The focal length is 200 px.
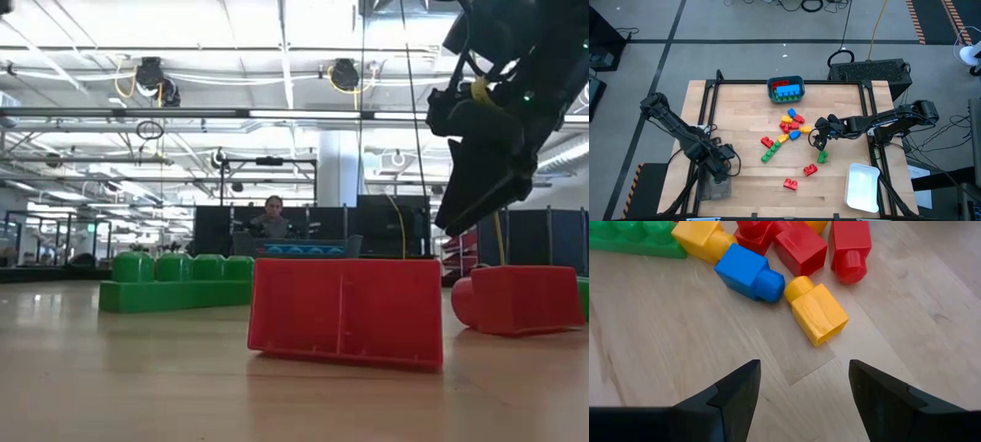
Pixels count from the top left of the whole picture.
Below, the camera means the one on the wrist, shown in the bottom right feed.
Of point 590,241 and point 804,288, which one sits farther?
point 590,241

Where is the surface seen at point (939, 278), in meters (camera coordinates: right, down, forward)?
(0.148, -0.052, 0.188)

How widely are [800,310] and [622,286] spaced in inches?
7.92

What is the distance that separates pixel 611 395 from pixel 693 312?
107mm

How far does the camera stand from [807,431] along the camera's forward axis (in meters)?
0.163

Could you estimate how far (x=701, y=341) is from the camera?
0.191 meters

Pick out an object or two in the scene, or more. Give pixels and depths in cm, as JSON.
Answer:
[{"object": "blue block", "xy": [747, 273], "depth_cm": 17.1}, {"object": "yellow block", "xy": [817, 310], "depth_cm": 15.7}]

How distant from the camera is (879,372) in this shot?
8.7cm

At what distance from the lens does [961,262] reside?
191mm

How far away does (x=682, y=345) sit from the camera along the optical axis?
0.192 meters

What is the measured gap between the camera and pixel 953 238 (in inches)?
7.79

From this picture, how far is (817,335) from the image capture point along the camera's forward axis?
153 millimetres

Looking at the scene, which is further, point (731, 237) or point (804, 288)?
point (731, 237)

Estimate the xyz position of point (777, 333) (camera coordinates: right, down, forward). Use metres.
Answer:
(-0.008, 0.001, 0.187)

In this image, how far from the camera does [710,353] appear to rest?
187 mm

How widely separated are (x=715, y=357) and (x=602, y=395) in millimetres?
112

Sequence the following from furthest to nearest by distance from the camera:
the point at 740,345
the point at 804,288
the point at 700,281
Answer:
the point at 700,281 → the point at 740,345 → the point at 804,288

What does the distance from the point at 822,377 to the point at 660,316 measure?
0.172 metres
